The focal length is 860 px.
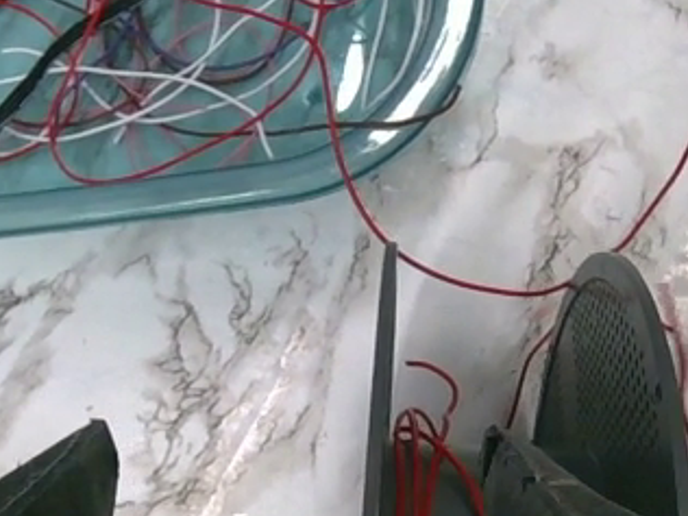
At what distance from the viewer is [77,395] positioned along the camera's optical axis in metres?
0.369

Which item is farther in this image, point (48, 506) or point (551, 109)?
point (551, 109)

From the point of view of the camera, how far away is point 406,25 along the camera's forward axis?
1.233ft

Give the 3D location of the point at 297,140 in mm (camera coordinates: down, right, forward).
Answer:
(-50, -20, 376)

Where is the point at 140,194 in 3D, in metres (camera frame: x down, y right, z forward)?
(-0.021, -0.069, 0.291)

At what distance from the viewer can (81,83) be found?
1.231 ft

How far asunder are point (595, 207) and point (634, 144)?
0.103ft

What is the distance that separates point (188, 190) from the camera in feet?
0.951

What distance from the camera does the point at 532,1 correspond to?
37.9 centimetres

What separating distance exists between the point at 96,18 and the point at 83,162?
6.0 cm

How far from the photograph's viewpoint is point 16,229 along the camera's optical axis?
29.5 centimetres

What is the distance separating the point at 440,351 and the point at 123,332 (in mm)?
139

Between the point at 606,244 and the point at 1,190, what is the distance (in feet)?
0.870

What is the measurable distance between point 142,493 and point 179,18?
208 millimetres

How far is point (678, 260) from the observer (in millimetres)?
361

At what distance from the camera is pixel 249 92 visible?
0.373m

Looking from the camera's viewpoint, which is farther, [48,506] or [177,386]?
[177,386]

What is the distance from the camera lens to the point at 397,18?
14.85 inches

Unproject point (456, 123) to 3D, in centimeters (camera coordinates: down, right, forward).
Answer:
(-5.7, 4.8, 37.4)

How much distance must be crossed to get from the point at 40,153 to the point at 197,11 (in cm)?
9.3

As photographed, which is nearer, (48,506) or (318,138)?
(48,506)
